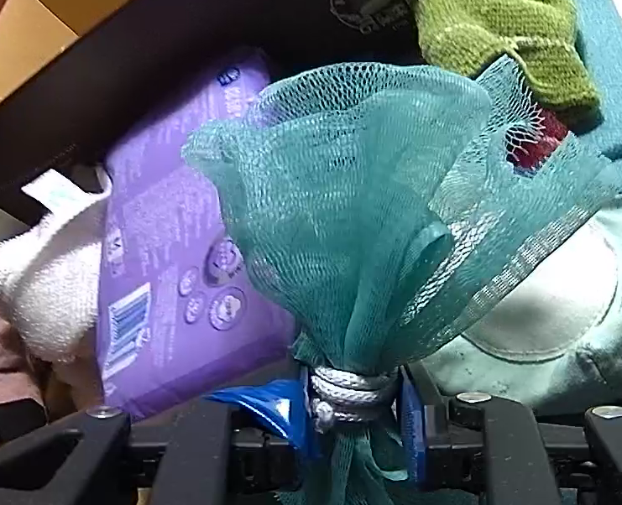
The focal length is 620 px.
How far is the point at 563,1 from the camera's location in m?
0.230

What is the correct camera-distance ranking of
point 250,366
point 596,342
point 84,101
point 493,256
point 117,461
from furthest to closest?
point 84,101 > point 250,366 > point 596,342 > point 493,256 > point 117,461

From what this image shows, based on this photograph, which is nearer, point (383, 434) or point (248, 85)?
point (383, 434)

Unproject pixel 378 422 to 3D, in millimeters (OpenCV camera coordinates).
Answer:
(12, 32, 116)

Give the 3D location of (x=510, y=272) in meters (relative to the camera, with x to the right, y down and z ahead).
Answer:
(0.035, 0.004, 0.106)

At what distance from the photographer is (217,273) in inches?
8.35

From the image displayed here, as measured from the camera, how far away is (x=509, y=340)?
0.646ft

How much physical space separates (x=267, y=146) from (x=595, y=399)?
131 mm

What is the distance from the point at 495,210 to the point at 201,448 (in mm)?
62

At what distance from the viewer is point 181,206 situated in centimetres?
24.3

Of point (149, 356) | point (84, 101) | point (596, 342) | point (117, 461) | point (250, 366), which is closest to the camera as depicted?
point (117, 461)

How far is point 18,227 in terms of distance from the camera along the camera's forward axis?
0.483 meters

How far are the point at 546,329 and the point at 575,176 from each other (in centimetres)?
9.6

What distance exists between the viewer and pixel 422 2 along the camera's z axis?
0.777ft

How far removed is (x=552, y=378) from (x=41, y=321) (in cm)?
21.4

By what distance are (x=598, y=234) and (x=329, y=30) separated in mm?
153

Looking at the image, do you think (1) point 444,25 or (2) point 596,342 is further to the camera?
(1) point 444,25

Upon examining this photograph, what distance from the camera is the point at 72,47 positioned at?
0.258 meters

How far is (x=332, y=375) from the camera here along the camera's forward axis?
0.371 feet

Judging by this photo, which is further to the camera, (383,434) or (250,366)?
(250,366)

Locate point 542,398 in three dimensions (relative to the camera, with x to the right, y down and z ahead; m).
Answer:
(0.071, 0.046, 0.182)

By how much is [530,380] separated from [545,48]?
12.7 centimetres

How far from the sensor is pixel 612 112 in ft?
0.728
